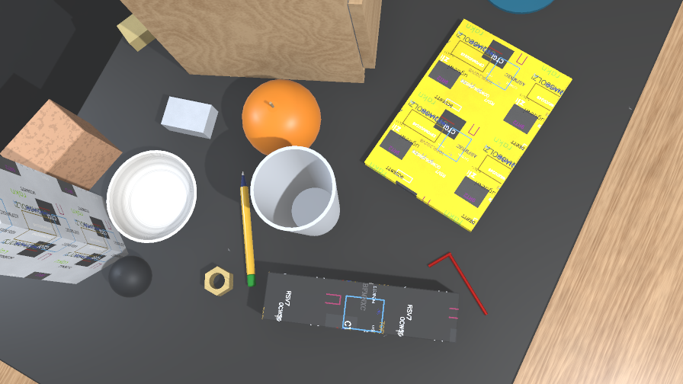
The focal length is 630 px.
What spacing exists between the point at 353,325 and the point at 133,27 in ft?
1.348

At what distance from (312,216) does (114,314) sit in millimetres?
232

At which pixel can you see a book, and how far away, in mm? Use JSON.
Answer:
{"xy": [467, 123], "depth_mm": 639}

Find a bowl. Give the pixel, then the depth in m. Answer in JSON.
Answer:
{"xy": [152, 196], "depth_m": 0.674}

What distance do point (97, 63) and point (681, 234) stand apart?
3.914 feet

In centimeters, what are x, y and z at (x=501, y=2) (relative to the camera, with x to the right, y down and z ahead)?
(17.1, -20.2, 66.8)

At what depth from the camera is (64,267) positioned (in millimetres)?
610

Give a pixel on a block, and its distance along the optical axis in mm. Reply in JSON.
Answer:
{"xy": [190, 117], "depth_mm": 668}

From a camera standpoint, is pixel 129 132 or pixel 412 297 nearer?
pixel 412 297

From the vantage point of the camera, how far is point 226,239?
657 millimetres

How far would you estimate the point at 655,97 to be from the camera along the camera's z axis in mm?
1321

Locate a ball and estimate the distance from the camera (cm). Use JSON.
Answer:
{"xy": [129, 276], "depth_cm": 62.0}

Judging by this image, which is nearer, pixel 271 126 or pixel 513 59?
pixel 271 126

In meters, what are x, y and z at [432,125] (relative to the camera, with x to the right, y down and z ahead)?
(0.094, -0.069, 0.644)

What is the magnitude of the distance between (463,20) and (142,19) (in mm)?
325

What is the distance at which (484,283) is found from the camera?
61.3 cm

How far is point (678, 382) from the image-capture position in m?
1.202

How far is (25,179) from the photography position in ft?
1.771

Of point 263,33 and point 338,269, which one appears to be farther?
point 338,269

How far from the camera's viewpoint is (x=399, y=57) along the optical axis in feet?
2.213

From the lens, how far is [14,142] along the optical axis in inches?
24.54
